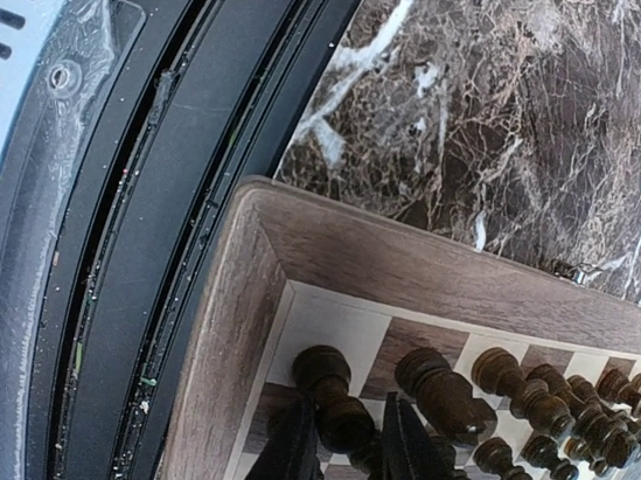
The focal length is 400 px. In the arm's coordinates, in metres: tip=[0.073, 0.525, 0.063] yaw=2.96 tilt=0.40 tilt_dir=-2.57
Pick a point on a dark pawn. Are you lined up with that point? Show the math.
Dark pawn: pixel (321, 373)
Spot straight below the gripper: (350, 416)
Error right in the image: about -0.004 m
Error up in the image: about 0.005 m
Image right, in the arm's axes = (cos(yaw), sin(yaw)) = (cos(2.96), sin(2.96)) = (-0.984, 0.181)
Image up, in the arm's axes = (-sin(yaw), cos(yaw)) = (-0.181, -0.984)
Move = error right * image right + error up * image up = -0.004 * (-0.984, 0.181) + 0.005 * (-0.181, -0.984) = (0.003, -0.006) m
Goal = tip + move = (0.073, 0.525) + (0.003, -0.006) = (0.076, 0.519) m
Distance to move = sqrt(0.003^2 + (-0.006)^2) = 0.007 m
Lined up (within 0.02 m)? 0.007 < 0.02, so yes
